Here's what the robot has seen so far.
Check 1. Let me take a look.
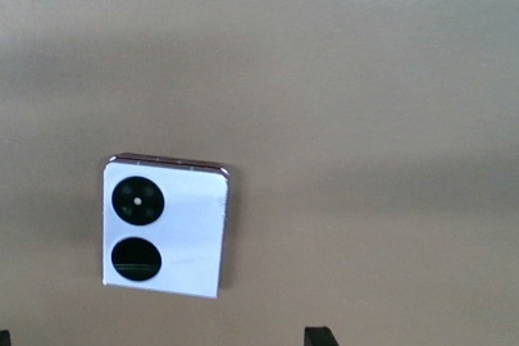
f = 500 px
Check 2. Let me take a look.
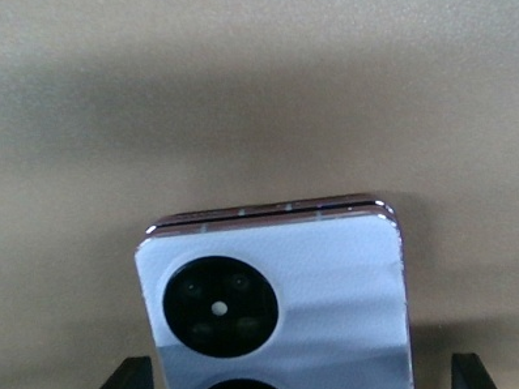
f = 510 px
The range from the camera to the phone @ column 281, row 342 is 14.4 centimetres.
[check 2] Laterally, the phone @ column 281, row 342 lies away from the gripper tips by 0.5 centimetres to the left.
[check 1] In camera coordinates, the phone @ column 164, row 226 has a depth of 29.3 centimetres.
